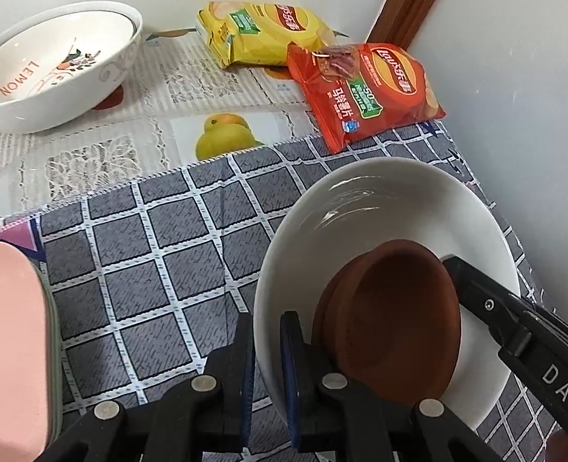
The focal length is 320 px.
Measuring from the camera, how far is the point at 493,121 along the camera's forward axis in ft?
1.315

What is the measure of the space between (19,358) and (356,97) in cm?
32.4

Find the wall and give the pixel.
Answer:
(552, 91)

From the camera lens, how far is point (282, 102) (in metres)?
0.314

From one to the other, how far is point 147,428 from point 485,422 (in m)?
0.284

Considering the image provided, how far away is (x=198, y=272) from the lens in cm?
20.2

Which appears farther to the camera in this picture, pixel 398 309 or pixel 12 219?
pixel 12 219

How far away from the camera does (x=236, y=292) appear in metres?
0.204

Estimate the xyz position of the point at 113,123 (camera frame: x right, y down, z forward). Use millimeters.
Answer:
(-147, -96, 236)

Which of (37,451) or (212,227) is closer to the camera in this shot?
(37,451)

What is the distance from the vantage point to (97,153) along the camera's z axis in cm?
21.7

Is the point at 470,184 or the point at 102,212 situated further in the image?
the point at 470,184

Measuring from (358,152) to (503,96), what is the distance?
30.4cm

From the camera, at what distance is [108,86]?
214 millimetres

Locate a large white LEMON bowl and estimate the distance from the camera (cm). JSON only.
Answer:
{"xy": [51, 65], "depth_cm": 24.3}

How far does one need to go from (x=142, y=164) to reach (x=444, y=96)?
0.498 m

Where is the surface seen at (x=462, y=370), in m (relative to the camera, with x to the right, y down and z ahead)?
(0.086, 0.065, 0.123)

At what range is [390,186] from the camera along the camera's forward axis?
5.16 inches

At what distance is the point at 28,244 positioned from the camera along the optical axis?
0.565 feet
